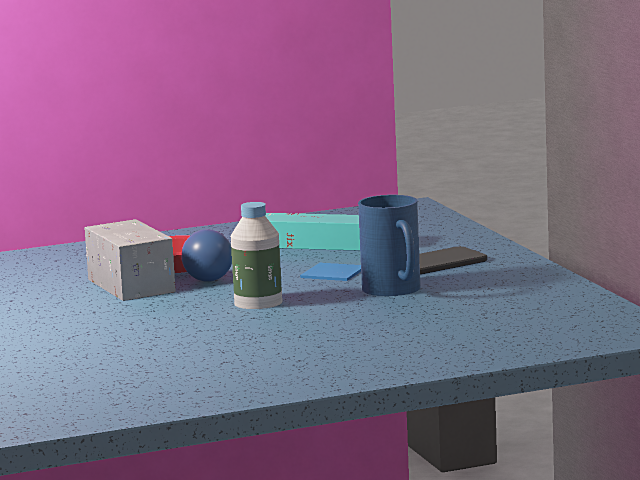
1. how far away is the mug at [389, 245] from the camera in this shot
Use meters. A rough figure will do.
2.9
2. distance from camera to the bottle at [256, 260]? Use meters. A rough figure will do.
2.9
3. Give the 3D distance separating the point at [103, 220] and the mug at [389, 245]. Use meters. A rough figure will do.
0.7
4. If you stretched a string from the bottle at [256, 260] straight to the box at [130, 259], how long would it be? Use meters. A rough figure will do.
0.2
